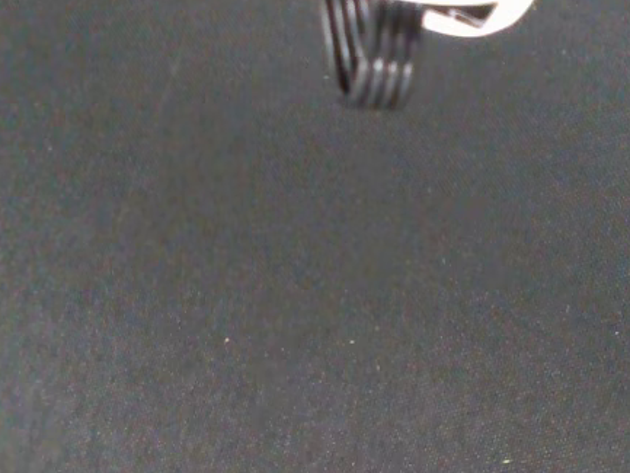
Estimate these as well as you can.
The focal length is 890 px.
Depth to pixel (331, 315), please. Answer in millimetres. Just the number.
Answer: 209
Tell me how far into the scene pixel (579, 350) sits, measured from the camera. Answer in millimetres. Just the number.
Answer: 201
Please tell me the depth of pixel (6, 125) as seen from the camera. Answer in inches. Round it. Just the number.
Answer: 9
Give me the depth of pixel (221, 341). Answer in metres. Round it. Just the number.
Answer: 0.21
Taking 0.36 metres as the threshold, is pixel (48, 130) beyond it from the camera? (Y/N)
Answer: N.
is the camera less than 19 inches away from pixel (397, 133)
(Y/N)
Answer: Y.
